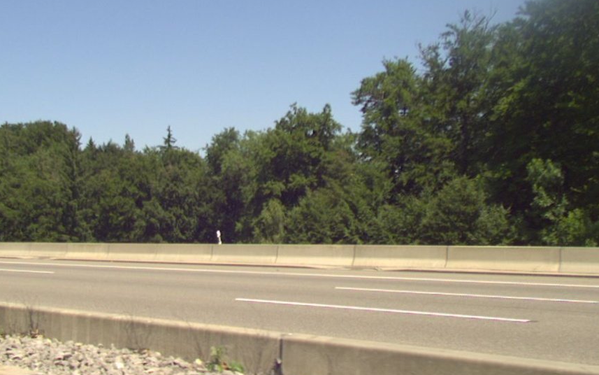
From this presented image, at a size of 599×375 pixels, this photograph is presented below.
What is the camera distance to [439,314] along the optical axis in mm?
11973

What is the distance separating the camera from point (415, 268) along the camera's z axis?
24183 millimetres

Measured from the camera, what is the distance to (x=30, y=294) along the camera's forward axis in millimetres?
15826

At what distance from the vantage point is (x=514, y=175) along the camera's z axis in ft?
181

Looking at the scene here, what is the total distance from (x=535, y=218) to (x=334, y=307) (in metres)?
39.9

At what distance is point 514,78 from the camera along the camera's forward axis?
57282 millimetres

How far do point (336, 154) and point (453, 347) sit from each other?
2339 inches

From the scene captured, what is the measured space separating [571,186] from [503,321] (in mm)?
44784

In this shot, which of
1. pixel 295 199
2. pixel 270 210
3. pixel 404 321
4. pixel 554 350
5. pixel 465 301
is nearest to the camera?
pixel 554 350

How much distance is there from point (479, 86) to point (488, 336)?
60.3 metres

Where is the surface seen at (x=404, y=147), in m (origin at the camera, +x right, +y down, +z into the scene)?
(9.81, -3.57, 69.26)

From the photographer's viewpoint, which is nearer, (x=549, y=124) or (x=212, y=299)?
(x=212, y=299)

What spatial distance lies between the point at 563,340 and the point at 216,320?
515 centimetres

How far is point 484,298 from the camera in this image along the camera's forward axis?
14.8 metres

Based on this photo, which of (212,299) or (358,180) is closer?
(212,299)

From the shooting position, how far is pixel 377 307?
13.0 m

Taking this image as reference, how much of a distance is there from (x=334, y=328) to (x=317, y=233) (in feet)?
176

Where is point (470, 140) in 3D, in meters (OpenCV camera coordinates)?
(15.37, -4.06, 67.00)

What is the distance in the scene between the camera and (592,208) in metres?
50.5

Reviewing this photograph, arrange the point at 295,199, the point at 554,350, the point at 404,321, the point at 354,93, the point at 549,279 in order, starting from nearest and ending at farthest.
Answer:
1. the point at 554,350
2. the point at 404,321
3. the point at 549,279
4. the point at 295,199
5. the point at 354,93

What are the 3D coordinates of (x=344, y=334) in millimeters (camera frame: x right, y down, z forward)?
(604, 1949, 9640)

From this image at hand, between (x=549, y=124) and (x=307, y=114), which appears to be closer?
(x=549, y=124)

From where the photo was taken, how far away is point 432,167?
220 feet
